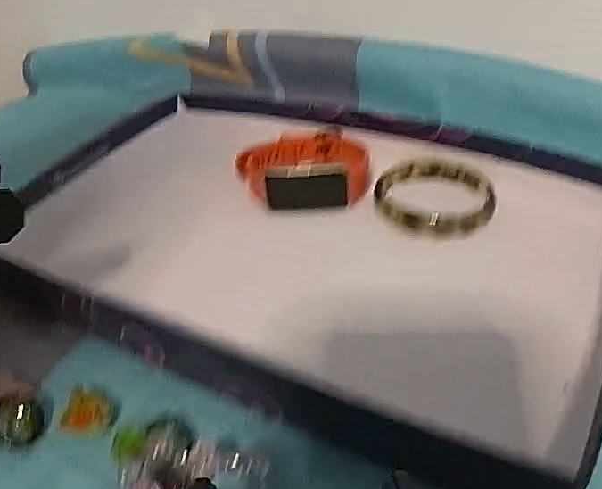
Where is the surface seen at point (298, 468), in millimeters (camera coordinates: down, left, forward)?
(70, 1, 161)

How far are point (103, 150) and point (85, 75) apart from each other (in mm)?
273

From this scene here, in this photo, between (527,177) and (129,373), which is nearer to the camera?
(129,373)

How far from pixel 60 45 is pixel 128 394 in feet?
1.704

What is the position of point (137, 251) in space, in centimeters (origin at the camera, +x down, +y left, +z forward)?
(0.2, 8.1, 26.6)

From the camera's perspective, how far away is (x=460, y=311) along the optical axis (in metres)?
0.211

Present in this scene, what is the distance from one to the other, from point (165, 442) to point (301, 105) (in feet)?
0.738

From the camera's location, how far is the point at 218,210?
0.288 m

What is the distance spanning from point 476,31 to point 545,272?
0.667ft

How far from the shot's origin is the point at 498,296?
21.6cm

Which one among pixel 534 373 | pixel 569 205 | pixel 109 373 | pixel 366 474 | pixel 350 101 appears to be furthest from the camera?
pixel 350 101

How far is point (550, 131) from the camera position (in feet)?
1.091

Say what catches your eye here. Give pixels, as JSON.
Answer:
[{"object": "mottled bangle", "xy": [434, 198]}, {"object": "orange watch band", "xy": [305, 162]}]

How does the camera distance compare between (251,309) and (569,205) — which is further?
(569,205)

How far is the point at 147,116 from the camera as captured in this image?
0.356 meters

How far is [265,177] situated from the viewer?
268 mm

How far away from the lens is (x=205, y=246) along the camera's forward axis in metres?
0.263

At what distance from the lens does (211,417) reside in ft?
0.594
